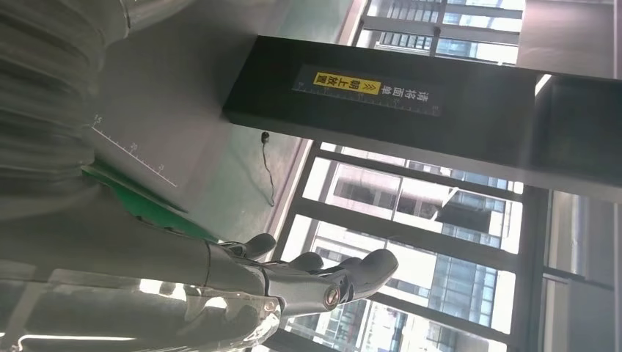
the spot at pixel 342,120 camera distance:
41.8 cm
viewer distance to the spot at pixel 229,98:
46.5 cm
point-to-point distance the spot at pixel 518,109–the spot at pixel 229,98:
38.5 cm
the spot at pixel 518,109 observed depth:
38.5 cm
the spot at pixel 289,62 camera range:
47.0 cm
